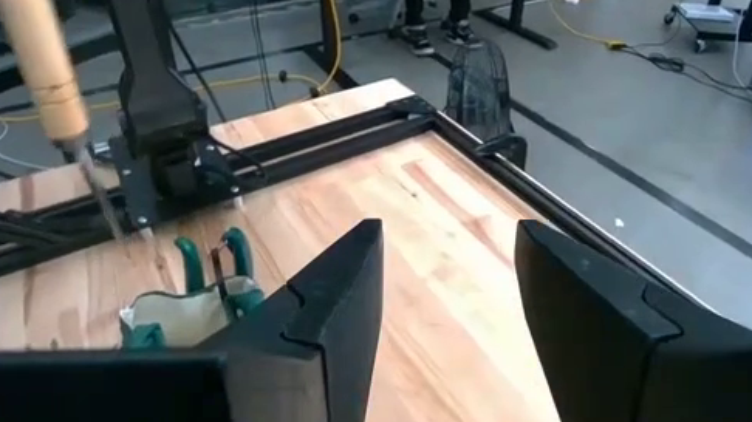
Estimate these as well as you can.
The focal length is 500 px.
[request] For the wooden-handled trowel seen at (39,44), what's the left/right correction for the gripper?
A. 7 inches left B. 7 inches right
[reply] A. 7 inches left
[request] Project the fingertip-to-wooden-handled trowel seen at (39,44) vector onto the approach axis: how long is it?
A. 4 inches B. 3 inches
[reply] A. 4 inches
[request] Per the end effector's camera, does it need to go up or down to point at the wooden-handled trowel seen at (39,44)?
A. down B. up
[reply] B. up
